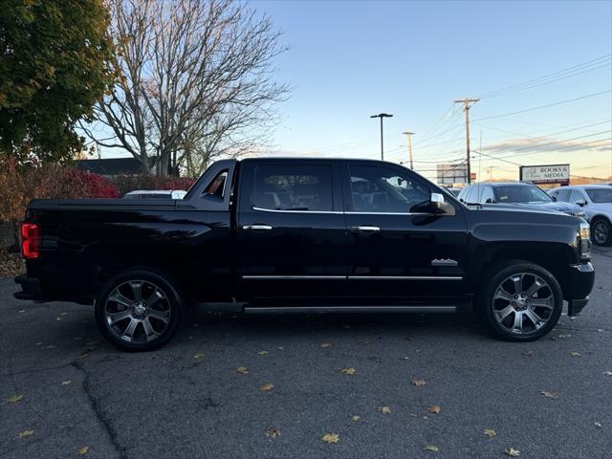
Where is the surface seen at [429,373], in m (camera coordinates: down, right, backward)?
(1.24, 1.07, -4.17)

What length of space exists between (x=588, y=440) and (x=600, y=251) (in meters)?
11.4

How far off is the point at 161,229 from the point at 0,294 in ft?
15.9

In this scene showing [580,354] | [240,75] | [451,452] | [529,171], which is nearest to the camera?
[451,452]

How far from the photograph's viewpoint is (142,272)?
4719 mm

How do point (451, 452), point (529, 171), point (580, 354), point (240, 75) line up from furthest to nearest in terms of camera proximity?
point (529, 171) > point (240, 75) > point (580, 354) > point (451, 452)

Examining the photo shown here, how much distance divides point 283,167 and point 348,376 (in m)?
2.17

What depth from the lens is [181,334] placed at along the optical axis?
17.7ft

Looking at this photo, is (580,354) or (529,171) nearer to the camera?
(580,354)

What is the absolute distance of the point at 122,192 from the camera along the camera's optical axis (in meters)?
19.9

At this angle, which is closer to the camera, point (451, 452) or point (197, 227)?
point (451, 452)

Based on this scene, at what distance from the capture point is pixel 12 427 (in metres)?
3.30

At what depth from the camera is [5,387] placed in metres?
3.98

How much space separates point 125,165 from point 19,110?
40325 millimetres

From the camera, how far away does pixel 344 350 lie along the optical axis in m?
4.76

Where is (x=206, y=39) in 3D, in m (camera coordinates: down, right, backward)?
(-8.54, -4.49, -21.67)

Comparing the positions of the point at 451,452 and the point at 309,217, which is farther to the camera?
the point at 309,217

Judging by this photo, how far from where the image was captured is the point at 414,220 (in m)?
4.88

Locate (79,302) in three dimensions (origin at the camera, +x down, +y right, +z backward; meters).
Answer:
(0.74, -2.28, -4.86)

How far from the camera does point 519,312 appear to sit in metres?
4.98

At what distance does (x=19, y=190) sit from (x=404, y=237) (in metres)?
8.76

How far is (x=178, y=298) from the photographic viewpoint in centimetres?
473

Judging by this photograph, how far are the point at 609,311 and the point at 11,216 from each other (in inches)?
425
